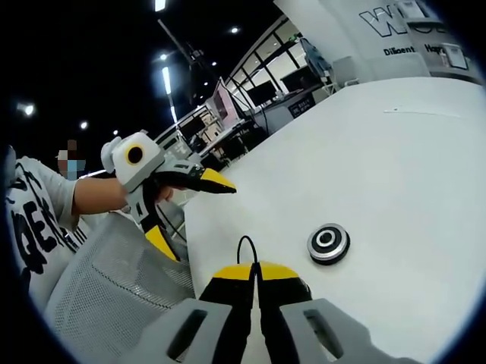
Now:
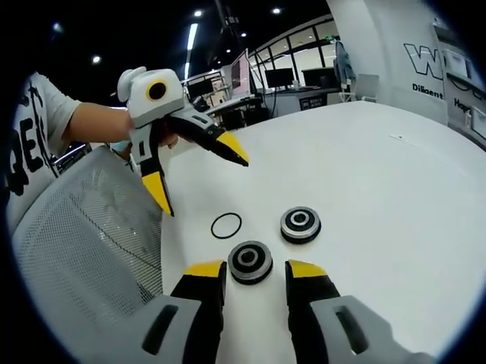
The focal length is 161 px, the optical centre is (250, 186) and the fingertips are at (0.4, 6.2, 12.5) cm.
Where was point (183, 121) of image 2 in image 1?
[169, 173]
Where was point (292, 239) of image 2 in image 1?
[324, 261]
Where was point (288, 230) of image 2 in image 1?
[318, 253]
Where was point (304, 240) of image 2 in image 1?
[336, 259]
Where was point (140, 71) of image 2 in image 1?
[116, 142]
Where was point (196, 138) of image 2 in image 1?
[185, 184]
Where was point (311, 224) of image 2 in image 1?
[339, 240]
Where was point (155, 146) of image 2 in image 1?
[151, 203]
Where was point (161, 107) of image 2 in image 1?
[144, 168]
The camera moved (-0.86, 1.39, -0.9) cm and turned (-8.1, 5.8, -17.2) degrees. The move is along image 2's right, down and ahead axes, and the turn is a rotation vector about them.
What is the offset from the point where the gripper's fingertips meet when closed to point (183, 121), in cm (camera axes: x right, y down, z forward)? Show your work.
Match in image 1: (169, 173)
Lens distortion: too large to triangulate
Estimated depth ≈ 18.6 cm
Right of the camera ≈ -8.7 cm
Down from the camera ≈ -8.5 cm
Offset = (right, down, depth) − fingertips = (-8.7, -8.5, 18.6) − (0.4, 6.2, 12.5) = (-9.1, -14.7, 6.1) cm
If I closed now, would that point be between the fingertips? no
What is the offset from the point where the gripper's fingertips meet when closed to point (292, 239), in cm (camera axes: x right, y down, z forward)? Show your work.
Match in image 1: (324, 261)
Lens distortion: too large to triangulate
Estimated depth ≈ 15.2 cm
Right of the camera ≈ 4.3 cm
Down from the camera ≈ 5.3 cm
Offset = (right, down, depth) − fingertips = (4.3, 5.3, 15.2) − (0.4, 6.2, 12.5) = (3.9, -0.9, 2.7) cm
If I closed now, would that point be between the fingertips? no
